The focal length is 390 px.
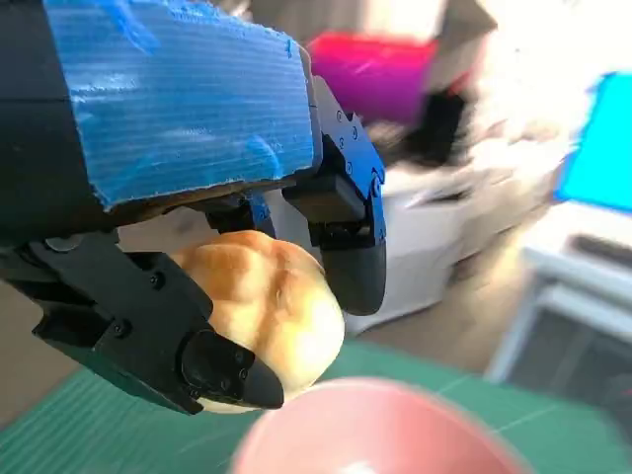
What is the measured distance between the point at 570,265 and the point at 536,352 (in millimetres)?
328

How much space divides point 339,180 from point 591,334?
46.61 inches

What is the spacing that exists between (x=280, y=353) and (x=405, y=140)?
1.63 metres

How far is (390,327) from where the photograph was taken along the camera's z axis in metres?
1.76

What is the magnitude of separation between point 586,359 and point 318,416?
1.07 m

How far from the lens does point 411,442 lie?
1.008 feet

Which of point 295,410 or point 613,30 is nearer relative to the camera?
point 295,410

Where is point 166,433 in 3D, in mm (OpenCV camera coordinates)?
(-129, 169, 335)

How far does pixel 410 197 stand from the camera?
1543mm

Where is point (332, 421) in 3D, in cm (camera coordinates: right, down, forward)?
(1.4, 14.3, 30.3)

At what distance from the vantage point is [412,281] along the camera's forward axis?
5.887 feet

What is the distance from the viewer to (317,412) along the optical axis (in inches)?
11.65

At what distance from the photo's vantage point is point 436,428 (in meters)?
0.30

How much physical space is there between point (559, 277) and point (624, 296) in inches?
5.16

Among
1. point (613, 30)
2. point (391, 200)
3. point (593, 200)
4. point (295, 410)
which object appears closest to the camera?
point (295, 410)

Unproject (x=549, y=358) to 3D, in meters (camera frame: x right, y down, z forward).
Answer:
(0.667, 0.340, 1.090)

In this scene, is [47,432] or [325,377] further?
[325,377]

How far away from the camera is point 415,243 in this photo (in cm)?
167.9

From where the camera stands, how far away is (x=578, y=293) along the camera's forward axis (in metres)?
0.94

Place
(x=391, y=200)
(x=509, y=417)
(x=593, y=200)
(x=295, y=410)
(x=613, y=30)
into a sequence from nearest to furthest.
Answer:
(x=295, y=410), (x=509, y=417), (x=593, y=200), (x=391, y=200), (x=613, y=30)

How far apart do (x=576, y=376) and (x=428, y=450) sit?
3.356ft

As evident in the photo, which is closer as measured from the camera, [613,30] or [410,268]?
[410,268]

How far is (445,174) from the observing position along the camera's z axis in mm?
1653
